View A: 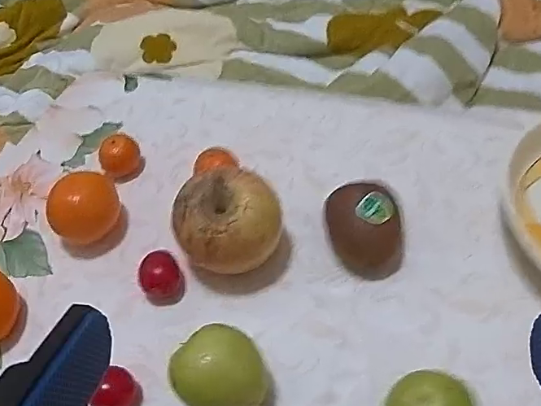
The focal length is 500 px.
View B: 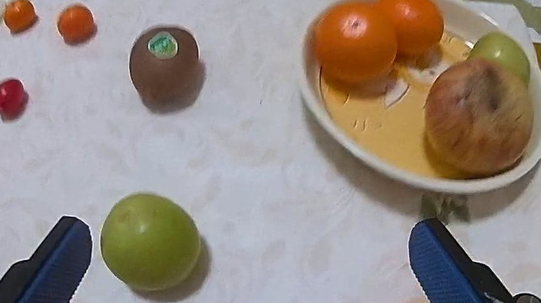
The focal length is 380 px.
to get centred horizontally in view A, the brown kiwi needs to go left.
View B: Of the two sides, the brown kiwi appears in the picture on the left.
